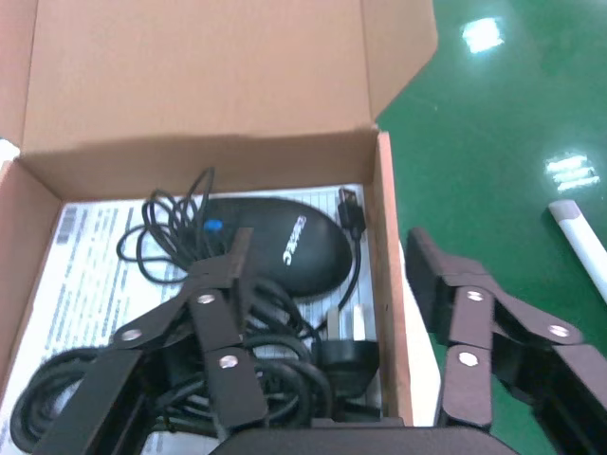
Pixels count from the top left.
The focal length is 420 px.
The spot at x=156, y=200 has a depth from the camera of 26.2 centimeters.
From the look of it, the spot at x=128, y=372 is 8.8 centimeters from the camera.
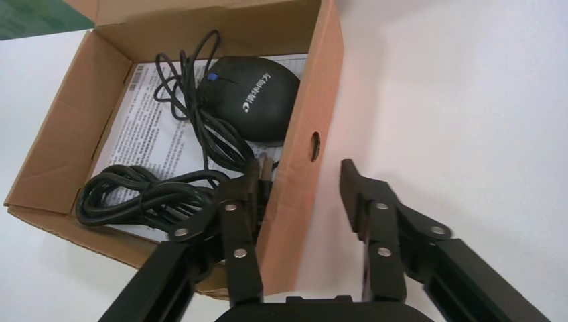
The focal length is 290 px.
The spot at x=472, y=266 has a depth from the camera of 8.4 centimeters.
From the look of it, the paper sheet seen at x=126, y=127 is 28.5 centimeters from the camera.
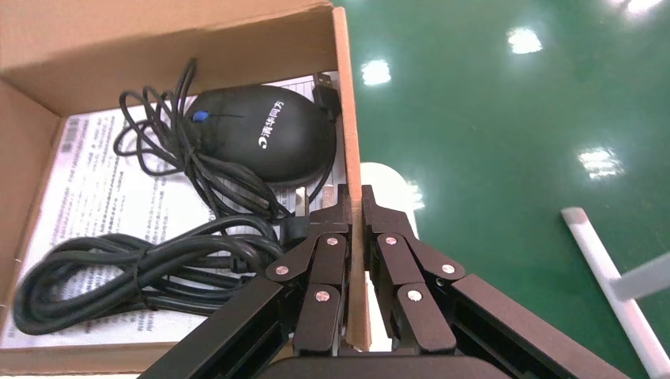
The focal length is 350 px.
The spot at x=628, y=54 has a depth from the camera of 103.3 centimeters.
From the look of it, the spot at x=621, y=82 is 99.2 centimeters from the camera.
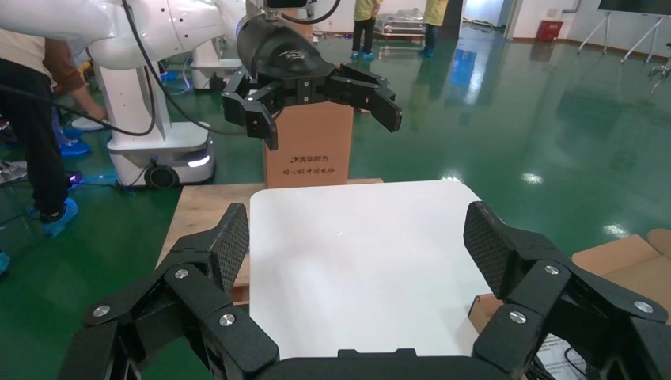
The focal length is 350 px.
The spot at x=338, y=306 has a depth from the camera of 58.4 centimeters.
From the look of it, the brown carton seen at x=309, y=150 is 165.5 centimeters from the camera.
